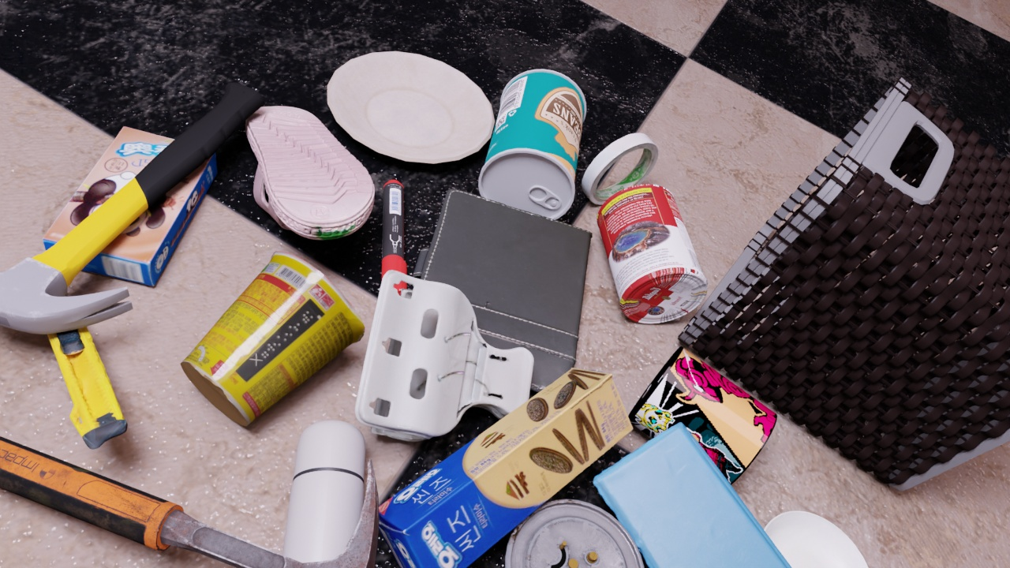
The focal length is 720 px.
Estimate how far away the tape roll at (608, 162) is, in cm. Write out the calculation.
Edges: (582, 188), (655, 144)
Physical span ≈ 9.5 cm
Span in the image = sqrt((655 - 582)^2 + (188 - 144)^2) = 85 px
Depth = focal length * physical span / span in the image = 720 * 9.5 / 85 = 80.5 cm
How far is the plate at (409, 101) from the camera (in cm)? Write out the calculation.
Edges: (328, 82), (491, 136)
Physical span ≈ 19.5 cm
Span in the image = sqrt((491 - 328)^2 + (136 - 82)^2) = 172 px
Depth = focal length * physical span / span in the image = 720 * 19.5 / 172 = 81.6 cm
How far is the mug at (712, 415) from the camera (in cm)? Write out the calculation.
Edges: (651, 381), (756, 456)
Physical span ≈ 11.5 cm
Span in the image = sqrt((756 - 651)^2 + (456 - 381)^2) = 129 px
Depth = focal length * physical span / span in the image = 720 * 11.5 / 129 = 64.2 cm
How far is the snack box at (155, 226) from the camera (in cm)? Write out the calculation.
Edges: (165, 137), (88, 272)
Physical span ≈ 13.9 cm
Span in the image = sqrt((165 - 88)^2 + (272 - 137)^2) = 155 px
Depth = focal length * physical span / span in the image = 720 * 13.9 / 155 = 64.6 cm
